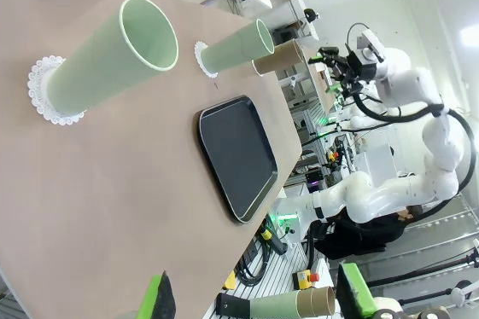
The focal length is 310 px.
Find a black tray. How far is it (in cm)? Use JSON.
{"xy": [233, 140], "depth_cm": 76.7}
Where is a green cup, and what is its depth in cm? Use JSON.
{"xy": [102, 63], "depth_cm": 25.9}
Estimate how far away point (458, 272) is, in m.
2.89
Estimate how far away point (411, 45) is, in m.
4.24
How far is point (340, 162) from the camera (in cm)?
300.7
